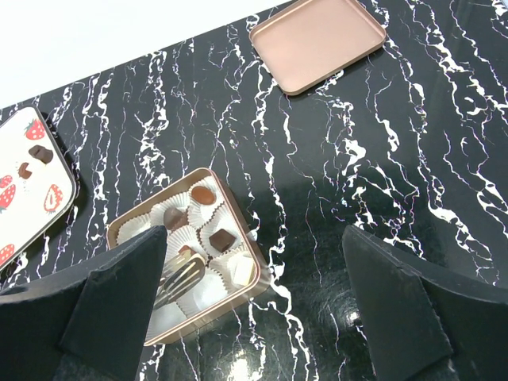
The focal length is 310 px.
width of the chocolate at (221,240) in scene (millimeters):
31
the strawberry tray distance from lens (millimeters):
615
